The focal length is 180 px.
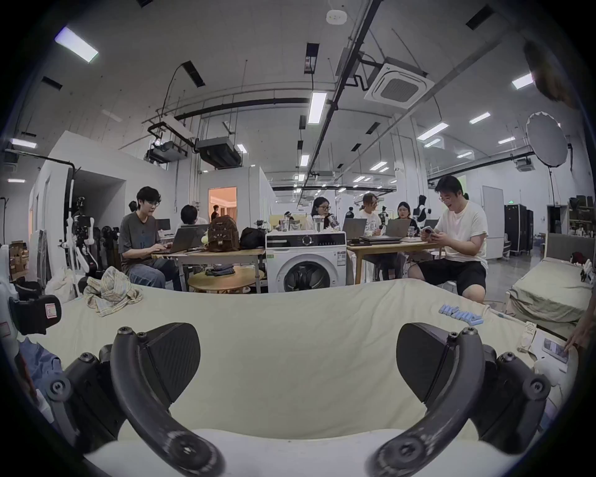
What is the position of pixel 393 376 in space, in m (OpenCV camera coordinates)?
(0.205, 0.295, 0.263)

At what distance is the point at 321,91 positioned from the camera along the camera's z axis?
99.77 inches

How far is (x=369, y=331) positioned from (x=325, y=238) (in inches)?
32.32

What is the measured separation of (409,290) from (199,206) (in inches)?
254.71

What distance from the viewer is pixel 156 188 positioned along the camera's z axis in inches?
163.79

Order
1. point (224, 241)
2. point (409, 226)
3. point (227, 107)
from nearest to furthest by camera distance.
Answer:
point (224, 241), point (409, 226), point (227, 107)

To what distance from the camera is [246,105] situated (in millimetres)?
3019

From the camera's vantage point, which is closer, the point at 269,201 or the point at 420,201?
the point at 420,201

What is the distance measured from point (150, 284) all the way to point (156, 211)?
456.1 centimetres

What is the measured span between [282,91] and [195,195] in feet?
14.241

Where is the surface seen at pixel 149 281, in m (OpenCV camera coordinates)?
(-1.183, 0.340, 1.059)

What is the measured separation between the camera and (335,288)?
0.865 m

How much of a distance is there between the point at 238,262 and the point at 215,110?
12.461ft

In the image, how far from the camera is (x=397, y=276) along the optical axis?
1.904 m

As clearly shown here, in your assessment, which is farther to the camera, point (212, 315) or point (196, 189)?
point (196, 189)

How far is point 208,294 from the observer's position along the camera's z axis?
80.1cm

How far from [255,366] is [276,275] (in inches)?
35.16

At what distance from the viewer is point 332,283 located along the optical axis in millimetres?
1261

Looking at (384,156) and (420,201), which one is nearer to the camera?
(420,201)

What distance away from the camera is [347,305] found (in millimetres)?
657

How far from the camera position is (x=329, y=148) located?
739.8 centimetres

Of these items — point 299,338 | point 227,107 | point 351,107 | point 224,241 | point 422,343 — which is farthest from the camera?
point 351,107

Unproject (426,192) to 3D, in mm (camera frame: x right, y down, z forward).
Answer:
(4616, -1642, 5085)
